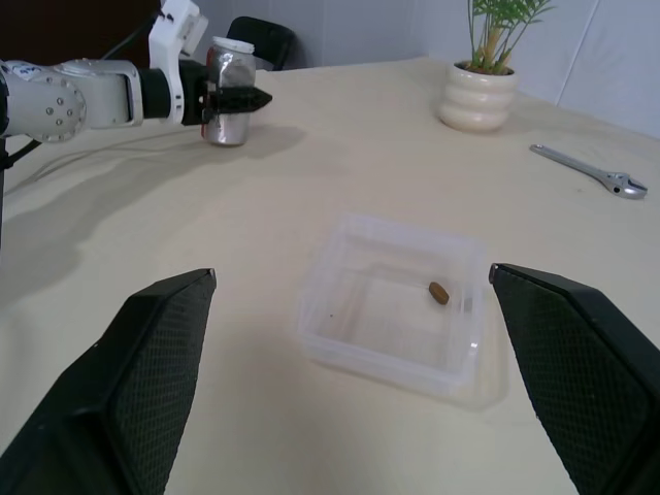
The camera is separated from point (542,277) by 0.084 metres.
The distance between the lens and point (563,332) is 0.073 metres.
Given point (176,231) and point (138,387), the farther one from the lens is point (176,231).
